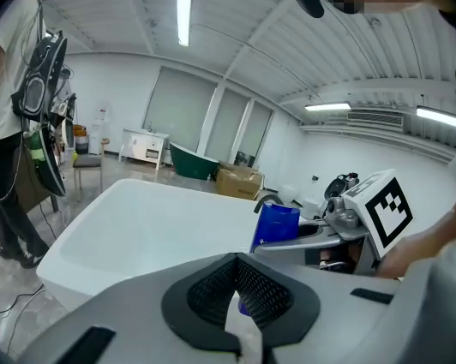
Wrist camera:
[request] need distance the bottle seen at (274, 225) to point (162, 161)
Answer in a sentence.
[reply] Going straight from the bottle seen at (274, 225) to point (162, 161) covers 3712 millimeters.
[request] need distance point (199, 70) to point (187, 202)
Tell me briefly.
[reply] Going straight from point (199, 70) to point (187, 202) covers 3747 millimeters.
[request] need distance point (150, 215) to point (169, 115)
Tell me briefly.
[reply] Going straight from point (150, 215) to point (169, 115) covers 3281 millimeters.
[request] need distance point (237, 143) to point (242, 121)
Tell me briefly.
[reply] Going straight from point (237, 143) to point (242, 121) covers 677 millimeters.
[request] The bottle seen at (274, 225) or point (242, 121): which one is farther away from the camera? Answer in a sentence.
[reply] Given the bottle seen at (274, 225) and point (242, 121), the farther one from the lens is point (242, 121).
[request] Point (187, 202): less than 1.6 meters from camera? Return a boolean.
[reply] True
